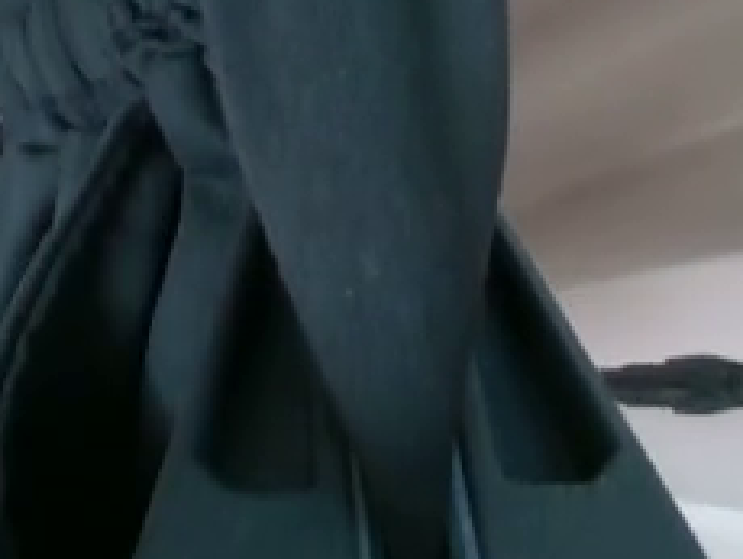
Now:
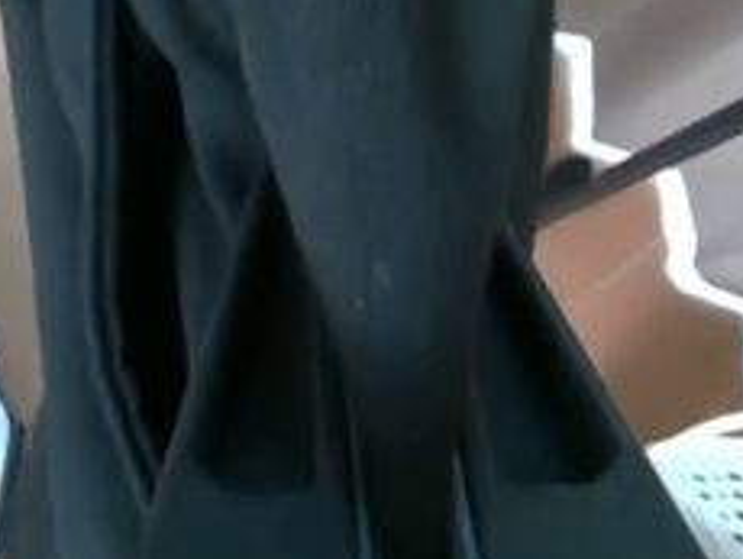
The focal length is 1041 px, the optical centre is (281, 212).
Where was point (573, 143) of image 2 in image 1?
hidden
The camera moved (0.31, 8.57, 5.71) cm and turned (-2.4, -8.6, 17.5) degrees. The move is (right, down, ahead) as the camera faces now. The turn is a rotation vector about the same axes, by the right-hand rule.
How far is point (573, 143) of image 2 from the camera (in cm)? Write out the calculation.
In image 1: hidden, so can't triangulate
Depth by eye ≈ 135.2 cm
